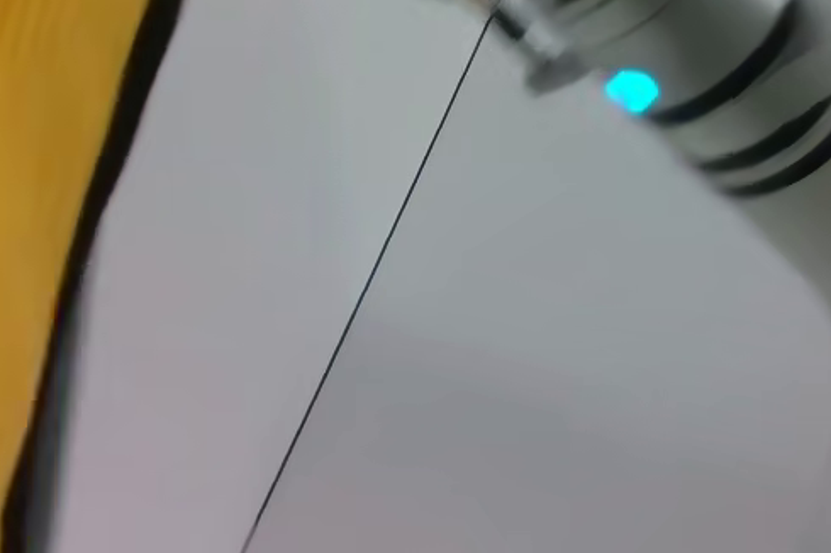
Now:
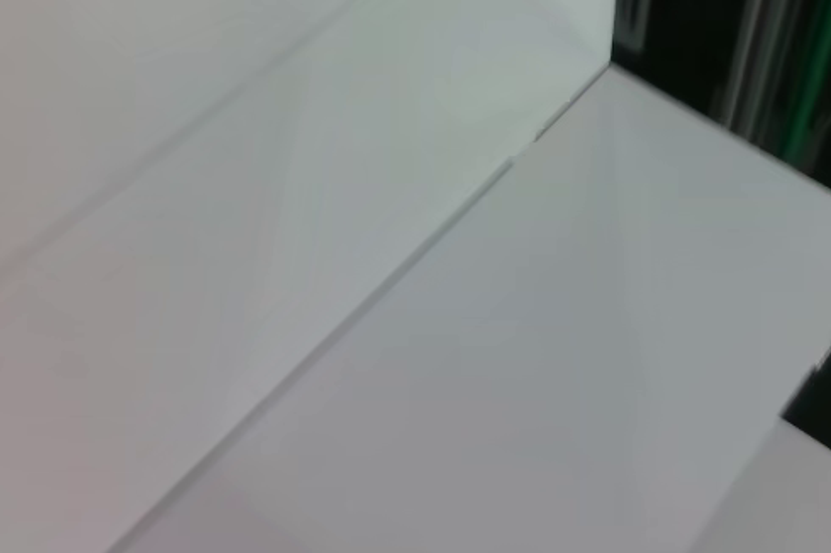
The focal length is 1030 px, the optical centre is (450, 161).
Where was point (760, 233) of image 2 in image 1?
out of view
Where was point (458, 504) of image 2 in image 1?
[629, 267]
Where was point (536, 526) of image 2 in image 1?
[721, 261]
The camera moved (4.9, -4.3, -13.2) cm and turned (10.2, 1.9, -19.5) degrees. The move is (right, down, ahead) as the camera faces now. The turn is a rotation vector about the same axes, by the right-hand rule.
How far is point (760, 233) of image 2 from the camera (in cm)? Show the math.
Same point in image 1: out of view, so can't triangulate
Depth: about 113.0 cm
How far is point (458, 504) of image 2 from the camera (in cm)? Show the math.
Same point in image 1: (629, 267)
Lens distortion: small
Without the rotation = (629, 267) rotated by (-10.2, -1.9, 19.5) degrees = (522, 504)
Shift in x = 522 - 458 = 64 px
Pixels from centre = 522 - 450 = 72 px
Depth = (focal length * move right - pixels from centre * move ahead) / shift = (1030 * 4.9 - 72 * (-13.2)) / 64 = (5047 - (-950.4)) / 64 = 5997.4 / 64 = 93.7 cm
